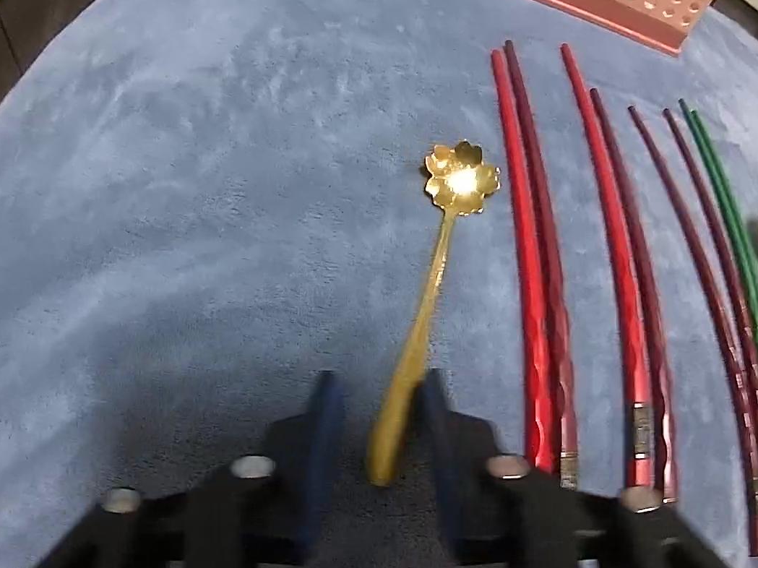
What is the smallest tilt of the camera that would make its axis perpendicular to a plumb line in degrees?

approx. 65 deg

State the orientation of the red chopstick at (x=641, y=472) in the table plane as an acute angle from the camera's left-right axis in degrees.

approx. 90 deg

